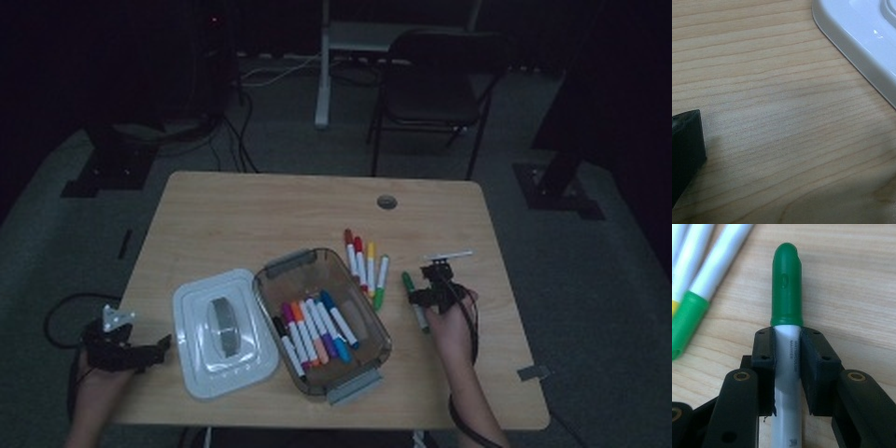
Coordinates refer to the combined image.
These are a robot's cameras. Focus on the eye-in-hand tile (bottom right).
| width of the green-capped marker at (x=786, y=284) | 1.4 cm |
| the green-capped marker at (x=786, y=284) major axis length | 4.1 cm |
| the green-capped marker at (x=786, y=284) depth (from camera) | 9.6 cm |
